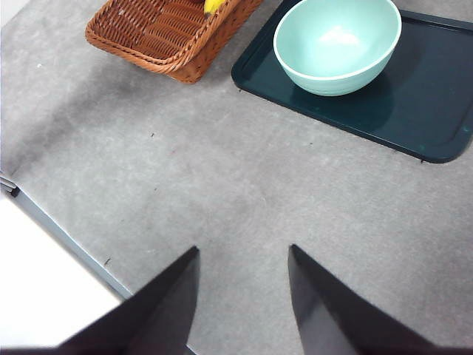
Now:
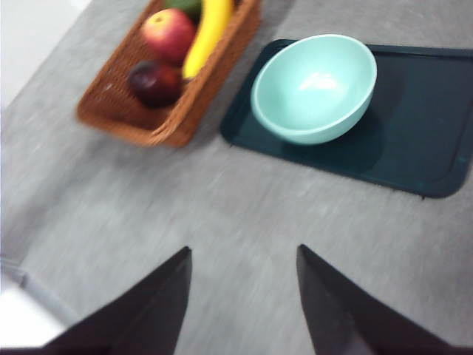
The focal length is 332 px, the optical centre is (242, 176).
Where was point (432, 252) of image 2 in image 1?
[421, 210]
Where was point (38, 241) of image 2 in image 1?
[32, 157]
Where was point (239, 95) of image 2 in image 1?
[255, 42]
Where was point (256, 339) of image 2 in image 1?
[241, 268]
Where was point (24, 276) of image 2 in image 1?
[14, 188]
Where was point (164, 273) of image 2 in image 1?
on the gripper
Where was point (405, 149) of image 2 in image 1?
[413, 113]
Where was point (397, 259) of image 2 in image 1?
[387, 212]
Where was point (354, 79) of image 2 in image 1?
[376, 38]
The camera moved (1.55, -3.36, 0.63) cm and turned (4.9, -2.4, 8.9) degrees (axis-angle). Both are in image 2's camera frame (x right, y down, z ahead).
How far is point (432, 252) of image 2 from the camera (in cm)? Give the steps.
Match in image 1: (421, 210)
Lens distortion: small
Without the rotation = (421, 210) rotated by (-4.9, 2.4, -8.9) degrees = (447, 210)
Shift in y = 210 − 252 = -42 px
Pixels from centre = 210 − 176 = 34 px
Depth = (focal length × move down − pixels from centre × move ahead) ÷ shift = (332 × (-3.36) − 34 × 0.63) ÷ (-42) = (-1115.52 − 21.42) ÷ (-42) = -1136.94 ÷ (-42) = 27.1 cm
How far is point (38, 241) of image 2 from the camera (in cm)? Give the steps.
Match in image 1: (32, 157)
Lens distortion: small
Without the rotation = (32, 157) rotated by (-4.9, 2.4, -8.9) degrees = (52, 216)
Shift in y = 216 − 241 = -25 px
Pixels from centre = 216 − 176 = 40 px
Depth = (focal length × move down − pixels from centre × move ahead) ÷ shift = (332 × (-3.36) − 40 × 0.63) ÷ (-25) = (-1115.52 − 25.2) ÷ (-25) = -1140.72 ÷ (-25) = 45.6 cm
